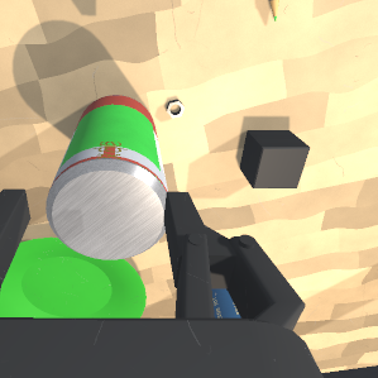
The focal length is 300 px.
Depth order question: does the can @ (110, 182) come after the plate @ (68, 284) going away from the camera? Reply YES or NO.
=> NO
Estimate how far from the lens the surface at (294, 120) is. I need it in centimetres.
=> 27.9 cm
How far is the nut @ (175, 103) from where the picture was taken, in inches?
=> 9.6 in
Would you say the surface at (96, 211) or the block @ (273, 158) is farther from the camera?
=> the block @ (273, 158)
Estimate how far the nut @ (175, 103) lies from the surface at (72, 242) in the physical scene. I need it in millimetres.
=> 140 mm
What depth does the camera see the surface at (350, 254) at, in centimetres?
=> 38.1 cm
